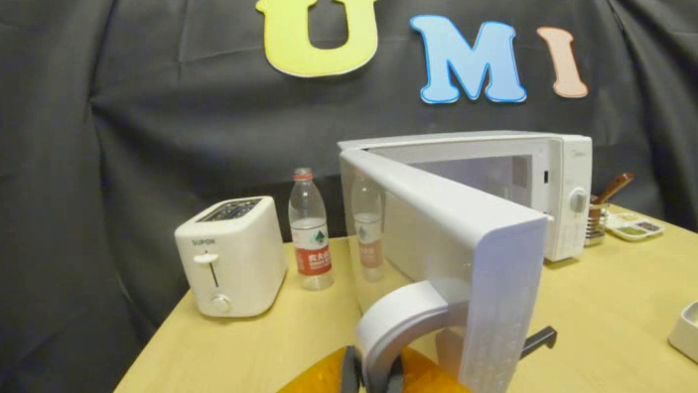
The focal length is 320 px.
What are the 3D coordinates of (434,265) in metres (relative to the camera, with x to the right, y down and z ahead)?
(0.035, 0.032, 0.125)

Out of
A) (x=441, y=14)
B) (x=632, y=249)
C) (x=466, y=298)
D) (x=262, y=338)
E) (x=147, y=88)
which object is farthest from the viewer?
(x=441, y=14)

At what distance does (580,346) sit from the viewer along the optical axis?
281 millimetres

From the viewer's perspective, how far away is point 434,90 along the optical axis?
818 millimetres

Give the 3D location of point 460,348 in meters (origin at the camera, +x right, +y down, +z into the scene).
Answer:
(0.043, 0.067, 0.105)

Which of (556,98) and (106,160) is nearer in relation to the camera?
(106,160)

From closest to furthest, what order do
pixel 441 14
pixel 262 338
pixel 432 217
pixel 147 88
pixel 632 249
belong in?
1. pixel 432 217
2. pixel 262 338
3. pixel 632 249
4. pixel 147 88
5. pixel 441 14

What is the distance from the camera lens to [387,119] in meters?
0.82

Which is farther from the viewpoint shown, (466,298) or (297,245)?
(297,245)

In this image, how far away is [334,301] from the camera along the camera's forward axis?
51.4 centimetres

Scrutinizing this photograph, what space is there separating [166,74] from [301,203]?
1.896 feet

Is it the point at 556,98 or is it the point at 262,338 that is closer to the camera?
the point at 262,338

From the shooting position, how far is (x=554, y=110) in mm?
859

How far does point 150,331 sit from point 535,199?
111.8 cm

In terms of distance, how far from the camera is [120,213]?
0.73 m

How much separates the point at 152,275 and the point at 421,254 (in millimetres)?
940

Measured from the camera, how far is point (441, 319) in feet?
0.37

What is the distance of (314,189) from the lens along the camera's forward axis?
1.902ft

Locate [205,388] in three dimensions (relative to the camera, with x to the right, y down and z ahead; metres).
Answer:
(-0.188, 0.271, 0.301)

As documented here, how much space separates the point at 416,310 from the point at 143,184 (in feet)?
2.82

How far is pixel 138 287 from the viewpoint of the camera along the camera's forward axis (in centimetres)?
79.0

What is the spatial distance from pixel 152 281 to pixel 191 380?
623mm

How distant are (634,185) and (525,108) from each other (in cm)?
63.6
